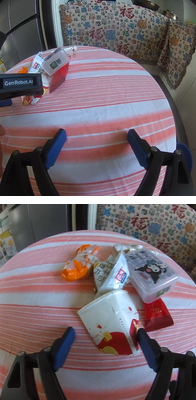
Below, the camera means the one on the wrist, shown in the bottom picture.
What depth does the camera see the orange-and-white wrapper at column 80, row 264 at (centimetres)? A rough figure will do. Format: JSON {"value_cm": 14}
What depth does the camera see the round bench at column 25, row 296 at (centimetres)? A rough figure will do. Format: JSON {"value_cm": 14}
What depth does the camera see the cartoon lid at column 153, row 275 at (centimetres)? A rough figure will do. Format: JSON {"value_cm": 10}
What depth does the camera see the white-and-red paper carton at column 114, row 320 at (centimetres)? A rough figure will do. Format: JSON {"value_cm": 10}
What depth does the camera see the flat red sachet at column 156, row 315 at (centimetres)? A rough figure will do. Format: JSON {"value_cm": 11}
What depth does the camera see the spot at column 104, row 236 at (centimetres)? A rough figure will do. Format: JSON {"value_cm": 27}
